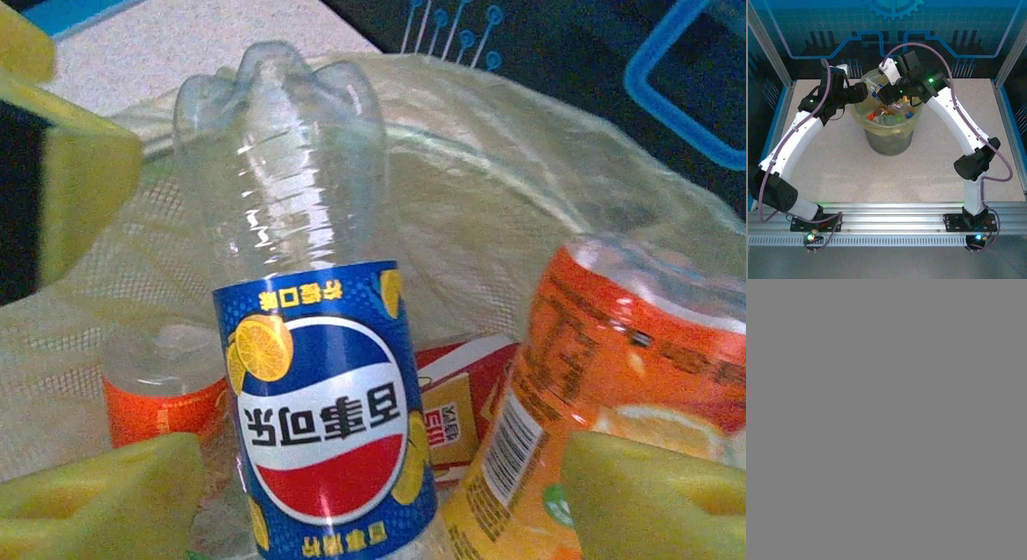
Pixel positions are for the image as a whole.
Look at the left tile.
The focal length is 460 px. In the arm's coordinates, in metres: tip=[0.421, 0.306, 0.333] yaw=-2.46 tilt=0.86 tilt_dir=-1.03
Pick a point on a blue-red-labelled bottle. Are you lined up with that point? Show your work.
Blue-red-labelled bottle: at (321, 387)
Where the gripper would land if lowered vertically: (362, 459)
Gap right in the picture ≈ -0.012 m
Gap up in the picture ≈ 0.019 m
Picture right, in the arm's axes = (cos(yaw), sin(yaw)) = (cos(-2.46), sin(-2.46)) = (-0.777, -0.630)
Picture up, in the arm's axes = (-sin(yaw), cos(yaw)) = (0.630, -0.777)
Move = gap right × picture right + gap up × picture up = -0.012 × (-0.777, -0.630) + 0.019 × (0.630, -0.777) = (0.021, -0.007) m
New position = tip + move = (0.421, 0.306) + (0.021, -0.007) = (0.442, 0.299) m
Distance to move = √(0.021² + (-0.007)²) = 0.022 m
Lined up (within 0.02 m)? 0.022 ≥ 0.02, so no
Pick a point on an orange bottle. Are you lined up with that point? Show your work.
Orange bottle: at (606, 363)
Where the gripper would land if lowered vertically: (362, 459)
Gap right in the picture ≈ 0.056 m
Gap up in the picture ≈ 0.020 m
Picture right, in the arm's axes = (cos(yaw), sin(yaw)) = (cos(-2.46), sin(-2.46)) = (-0.777, -0.630)
Picture up, in the arm's axes = (-sin(yaw), cos(yaw)) = (0.630, -0.777)
Move = gap right × picture right + gap up × picture up = 0.056 × (-0.777, -0.630) + 0.020 × (0.630, -0.777) = (-0.031, -0.051) m
New position = tip + move = (0.421, 0.306) + (-0.031, -0.051) = (0.390, 0.255) m
Distance to move = √((-0.031)² + (-0.051)²) = 0.060 m
Lined up (within 0.02 m)? 0.060 ≥ 0.02, so no
